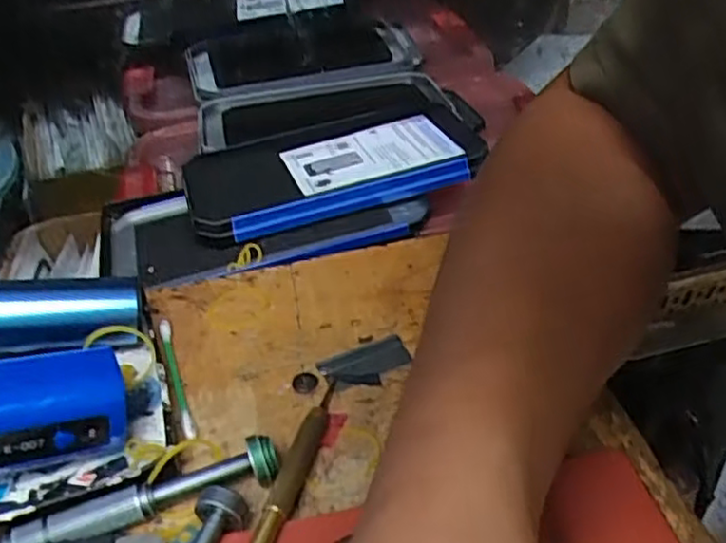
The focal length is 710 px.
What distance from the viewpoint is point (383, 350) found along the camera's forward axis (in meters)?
0.306

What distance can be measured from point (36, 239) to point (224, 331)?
26.2cm

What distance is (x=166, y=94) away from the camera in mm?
572

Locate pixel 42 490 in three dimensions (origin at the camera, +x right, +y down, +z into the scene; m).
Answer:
(-0.117, 0.080, 0.260)

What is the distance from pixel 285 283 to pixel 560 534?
17.2cm

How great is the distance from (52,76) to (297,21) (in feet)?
0.808

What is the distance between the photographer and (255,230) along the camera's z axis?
1.237 ft

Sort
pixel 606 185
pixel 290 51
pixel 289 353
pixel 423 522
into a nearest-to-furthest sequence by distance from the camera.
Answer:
1. pixel 423 522
2. pixel 606 185
3. pixel 289 353
4. pixel 290 51

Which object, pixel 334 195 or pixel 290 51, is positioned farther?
pixel 290 51

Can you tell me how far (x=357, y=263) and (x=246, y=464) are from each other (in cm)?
13.2

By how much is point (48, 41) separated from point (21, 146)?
130mm

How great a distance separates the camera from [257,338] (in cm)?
31.6

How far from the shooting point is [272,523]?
236 millimetres

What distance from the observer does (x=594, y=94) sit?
0.990 feet

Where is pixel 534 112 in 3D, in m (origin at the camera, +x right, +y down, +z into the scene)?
(0.076, -0.070, 0.313)

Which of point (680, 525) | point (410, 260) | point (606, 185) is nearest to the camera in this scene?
point (680, 525)

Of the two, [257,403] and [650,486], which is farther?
[257,403]

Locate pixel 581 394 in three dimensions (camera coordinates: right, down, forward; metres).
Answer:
(0.072, 0.041, 0.235)

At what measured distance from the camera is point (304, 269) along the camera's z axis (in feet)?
1.151

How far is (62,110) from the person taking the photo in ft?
2.113

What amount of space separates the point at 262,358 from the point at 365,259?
3.16 inches

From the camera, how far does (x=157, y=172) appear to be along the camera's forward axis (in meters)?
0.482
